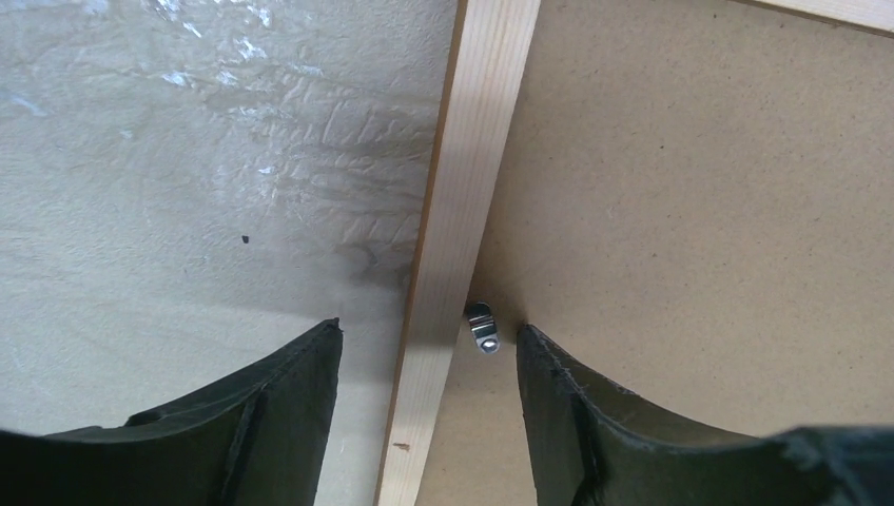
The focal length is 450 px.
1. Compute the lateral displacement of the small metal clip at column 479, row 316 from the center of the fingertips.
Right 0.016 metres
